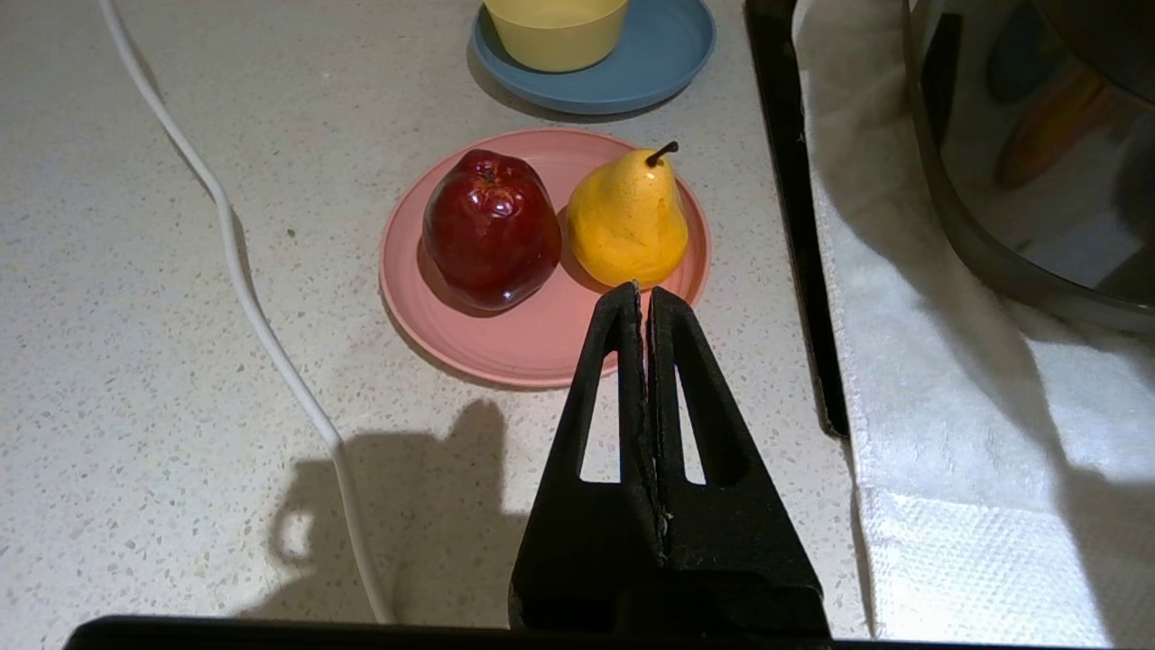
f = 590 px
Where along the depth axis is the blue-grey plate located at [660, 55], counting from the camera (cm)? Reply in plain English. From where the picture was taken, the blue-grey plate located at [660, 55] is about 47.3 cm away.
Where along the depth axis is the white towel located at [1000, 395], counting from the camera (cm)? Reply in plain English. From where the picture was taken, the white towel located at [1000, 395] is about 31.3 cm away.
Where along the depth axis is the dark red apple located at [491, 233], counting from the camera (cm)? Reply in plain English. From where the picture was taken, the dark red apple located at [491, 233] is about 27.8 cm away.
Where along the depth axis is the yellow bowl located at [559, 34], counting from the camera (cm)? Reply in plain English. From where the picture was taken, the yellow bowl located at [559, 34] is about 43.1 cm away.
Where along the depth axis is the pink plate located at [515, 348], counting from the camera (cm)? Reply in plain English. From where the picture was taken, the pink plate located at [515, 348] is about 32.0 cm away.
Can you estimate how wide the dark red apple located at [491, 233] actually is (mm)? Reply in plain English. The estimated width of the dark red apple located at [491, 233] is 65 mm.
